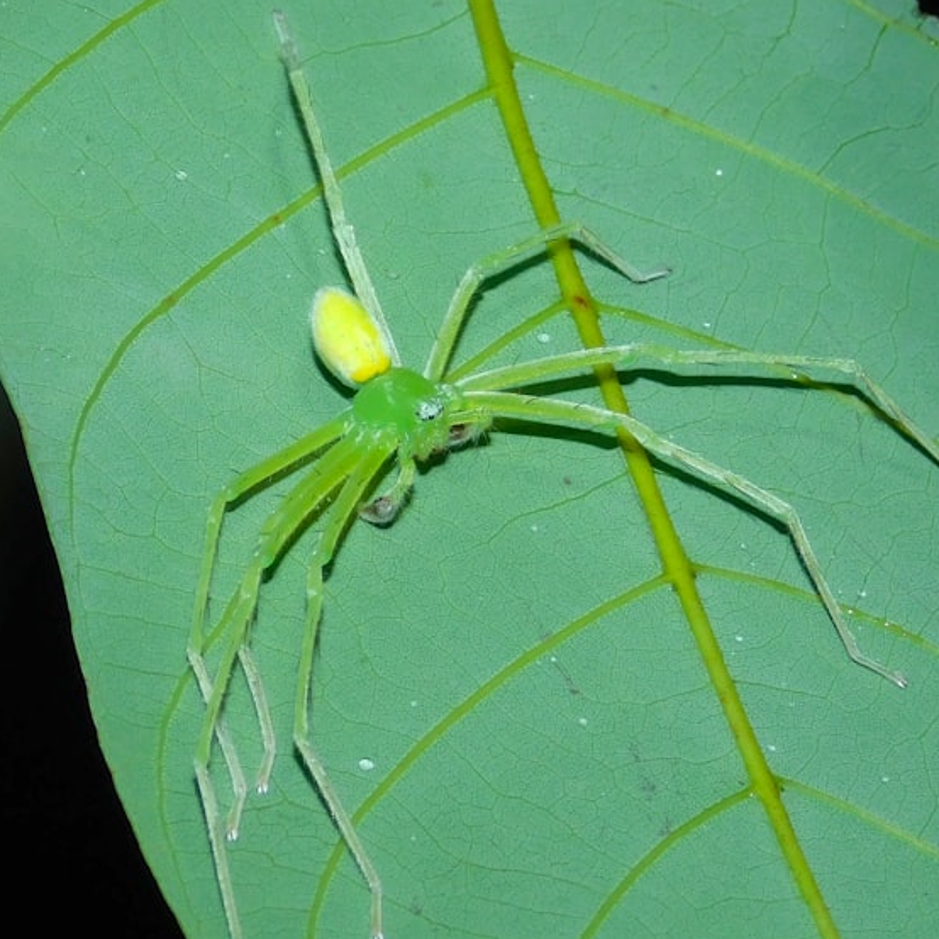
* **the green spider depth from viewpoint:** 93 millimeters
* **the point at (129, 188) camera depth:** 85 millimeters
* **the point at (678, 833) distance from viewpoint:** 82 millimeters
* **the green spider at pixel (417, 439) to the point at (478, 333) straight line:** 6 millimeters
* **camera depth of the point at (900, 394):** 86 millimeters
* **the point at (478, 333) camera range:** 89 millimeters
* **point-to-point distance the point at (900, 394)–the point at (129, 188):** 34 millimeters
